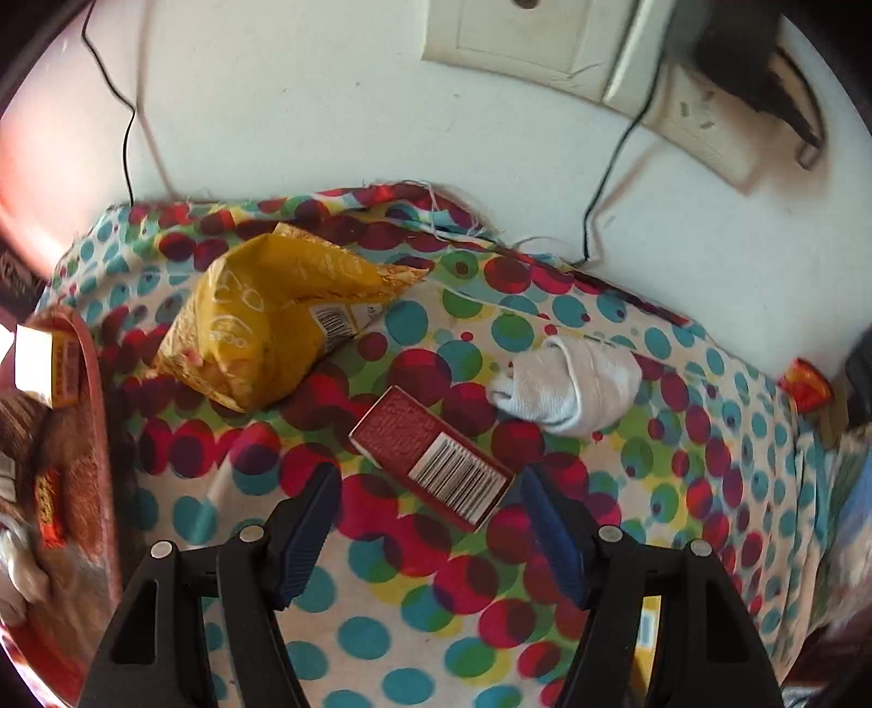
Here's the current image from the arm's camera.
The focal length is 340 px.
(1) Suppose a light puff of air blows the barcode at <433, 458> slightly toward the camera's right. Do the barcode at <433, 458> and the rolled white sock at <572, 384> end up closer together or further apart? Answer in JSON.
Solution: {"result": "closer together"}
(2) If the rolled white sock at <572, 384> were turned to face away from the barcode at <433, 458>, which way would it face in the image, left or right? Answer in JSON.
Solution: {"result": "right"}
